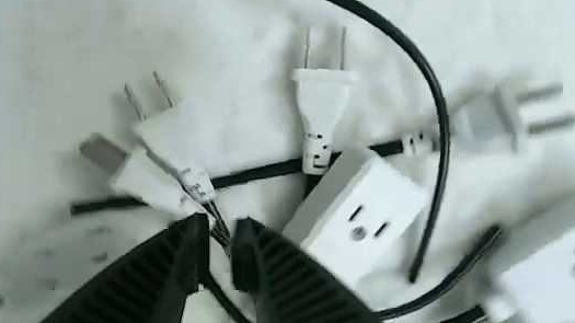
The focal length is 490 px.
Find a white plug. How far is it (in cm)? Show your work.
Location: (363, 205)
Edge pixels: (317, 185), (393, 243)
Apparent span = sqrt((393 - 317)^2 + (243 - 185)^2) = 96 px
True span ≈ 3.3 cm
Depth = focal length * true span / apparent span = 490 * 3.3 / 96 = 16.8 cm
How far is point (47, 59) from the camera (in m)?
0.198
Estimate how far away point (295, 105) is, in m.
0.187
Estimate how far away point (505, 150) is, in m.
0.178
